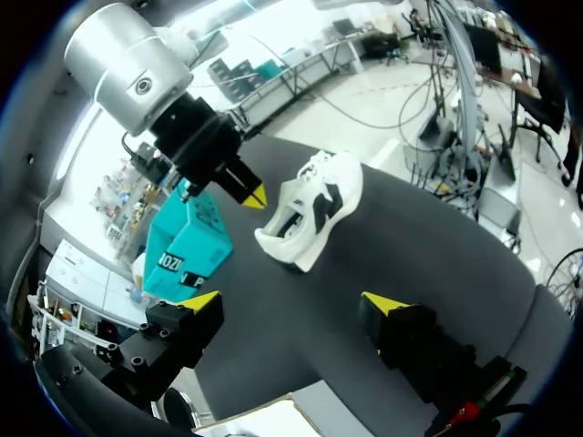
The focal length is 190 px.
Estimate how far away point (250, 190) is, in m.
0.26
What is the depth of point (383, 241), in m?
0.32
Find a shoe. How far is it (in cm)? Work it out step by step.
Location: (324, 193)
Opposite edges: (282, 183), (335, 223)
Apparent size = √((335 - 282)² + (223 - 183)²) = 66 px
Physical size ≈ 13.2 cm
Depth = focal length · physical size / apparent size = 190 · 13.2 / 66 = 38.0 cm
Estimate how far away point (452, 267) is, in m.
0.22
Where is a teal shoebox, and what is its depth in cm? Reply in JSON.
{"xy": [189, 245], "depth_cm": 43.7}
